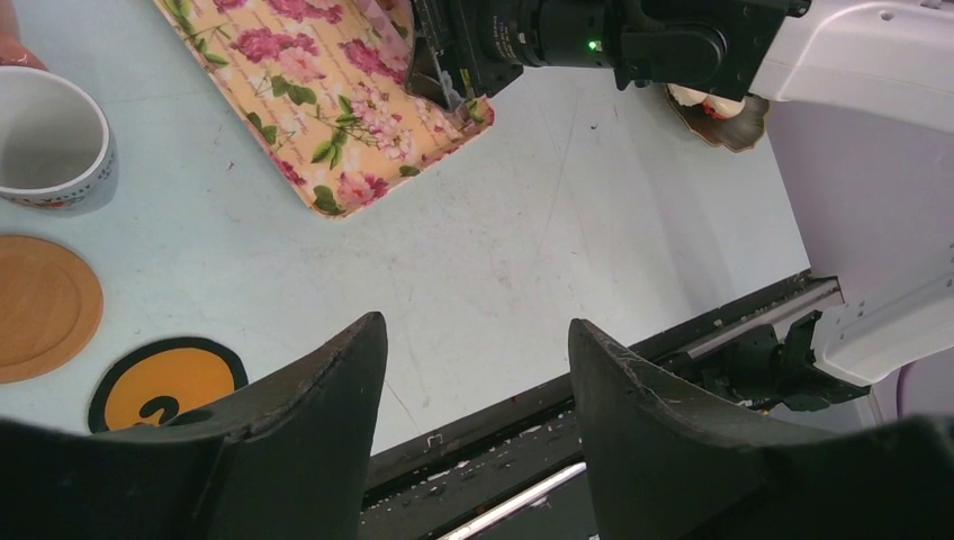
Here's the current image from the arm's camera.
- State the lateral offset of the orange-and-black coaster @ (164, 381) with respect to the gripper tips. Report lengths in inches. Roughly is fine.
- left by 8 in
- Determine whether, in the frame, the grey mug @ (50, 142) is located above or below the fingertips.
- above
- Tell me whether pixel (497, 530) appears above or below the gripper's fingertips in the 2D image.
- below
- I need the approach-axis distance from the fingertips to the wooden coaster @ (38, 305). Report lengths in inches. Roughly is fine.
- approx. 4 in
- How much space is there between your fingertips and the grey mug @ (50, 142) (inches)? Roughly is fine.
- approx. 12 in
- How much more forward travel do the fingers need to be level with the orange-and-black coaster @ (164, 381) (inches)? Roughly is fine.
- approx. 3 in
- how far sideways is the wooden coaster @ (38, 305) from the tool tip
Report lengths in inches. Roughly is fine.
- left by 11 in
